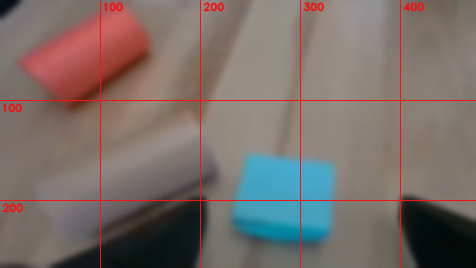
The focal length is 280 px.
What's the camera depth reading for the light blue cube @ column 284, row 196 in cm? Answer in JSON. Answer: {"estimate_cm": 10.6}
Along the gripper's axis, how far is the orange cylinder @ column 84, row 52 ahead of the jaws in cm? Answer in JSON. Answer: {"estimate_cm": 6.1}
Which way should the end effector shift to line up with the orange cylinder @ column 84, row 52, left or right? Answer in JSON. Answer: {"estimate": "left"}
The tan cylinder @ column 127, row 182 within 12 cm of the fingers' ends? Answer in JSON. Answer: {"estimate": true}
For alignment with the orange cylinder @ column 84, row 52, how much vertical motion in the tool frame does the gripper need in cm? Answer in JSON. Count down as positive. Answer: {"down_cm": -5.6}
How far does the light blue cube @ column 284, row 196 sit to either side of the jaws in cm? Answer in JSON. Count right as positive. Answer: {"right_cm": -0.8}
